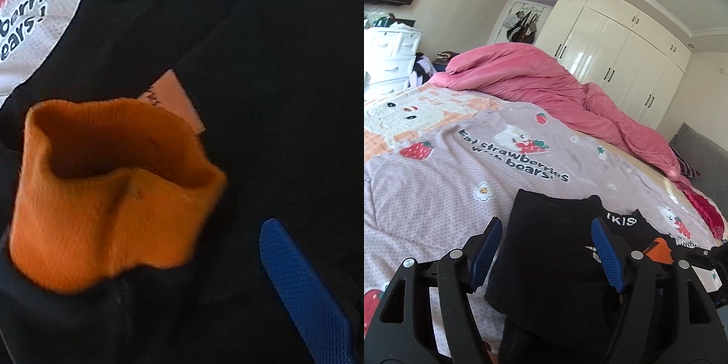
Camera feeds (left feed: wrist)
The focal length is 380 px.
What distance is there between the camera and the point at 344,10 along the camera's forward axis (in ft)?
0.473

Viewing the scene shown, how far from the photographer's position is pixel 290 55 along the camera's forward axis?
0.157 metres

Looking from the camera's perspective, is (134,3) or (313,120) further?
(134,3)

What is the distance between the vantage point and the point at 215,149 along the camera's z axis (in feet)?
0.580

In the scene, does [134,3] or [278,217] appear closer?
[278,217]

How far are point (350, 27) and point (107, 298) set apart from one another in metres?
0.145

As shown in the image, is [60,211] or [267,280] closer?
[60,211]

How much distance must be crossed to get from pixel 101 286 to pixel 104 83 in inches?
5.67

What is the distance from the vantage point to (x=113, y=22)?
0.775ft

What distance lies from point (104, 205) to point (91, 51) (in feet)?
0.548

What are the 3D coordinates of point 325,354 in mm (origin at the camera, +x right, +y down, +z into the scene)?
(35, 41, 79)

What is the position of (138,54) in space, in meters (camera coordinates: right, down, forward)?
(-0.025, -0.077, 0.219)

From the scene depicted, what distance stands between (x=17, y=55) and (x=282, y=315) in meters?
0.325

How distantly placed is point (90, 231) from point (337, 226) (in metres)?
0.091

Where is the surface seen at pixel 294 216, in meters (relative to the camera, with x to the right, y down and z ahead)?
(0.045, 0.015, 0.148)

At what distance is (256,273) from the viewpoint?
153 mm

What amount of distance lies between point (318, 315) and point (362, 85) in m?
0.095

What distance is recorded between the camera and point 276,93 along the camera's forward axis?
160 millimetres

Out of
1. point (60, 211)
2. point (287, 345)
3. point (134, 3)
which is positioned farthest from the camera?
point (134, 3)

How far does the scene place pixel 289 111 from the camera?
0.155 m

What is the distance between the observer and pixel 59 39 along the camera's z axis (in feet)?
0.881

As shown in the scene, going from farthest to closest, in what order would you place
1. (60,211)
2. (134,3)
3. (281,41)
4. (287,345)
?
(134,3)
(281,41)
(287,345)
(60,211)

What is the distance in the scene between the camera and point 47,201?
110mm
